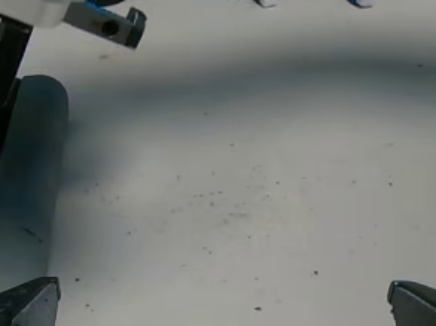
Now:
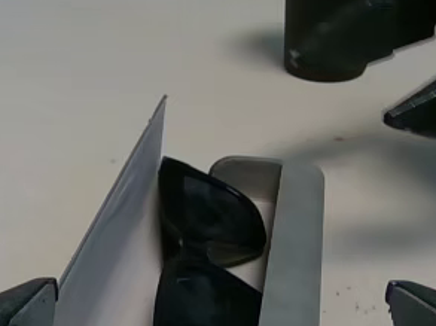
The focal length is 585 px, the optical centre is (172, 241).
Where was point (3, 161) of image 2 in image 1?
out of view
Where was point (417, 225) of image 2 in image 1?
[161, 122]
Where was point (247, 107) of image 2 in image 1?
hidden
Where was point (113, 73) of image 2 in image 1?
out of view
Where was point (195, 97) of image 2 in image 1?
out of view
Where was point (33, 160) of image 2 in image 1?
out of view
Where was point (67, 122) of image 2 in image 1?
out of view
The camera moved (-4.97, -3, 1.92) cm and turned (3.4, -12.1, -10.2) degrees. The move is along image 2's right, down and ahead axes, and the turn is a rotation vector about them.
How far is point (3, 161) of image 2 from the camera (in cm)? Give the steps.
Same point in image 1: out of view, so can't triangulate
Depth ≈ 34.0 cm
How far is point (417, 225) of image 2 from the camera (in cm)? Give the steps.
Same point in image 1: (161, 122)
Lens distortion: small
Without the rotation = (161, 122) rotated by (-3.4, 12.1, 10.2) degrees = (303, 167)
Parallax in x = 303 − 417 = -114 px
Pixels from centre = 303 − 172 = 131 px
Depth = (focal length × move right − pixels from centre × move ahead) ÷ parallax = (585 × (-4.97) − 131 × 1.92) ÷ (-114) = (-2907.45 − 251.52) ÷ (-114) = -3158.97 ÷ (-114) = 27.7 cm
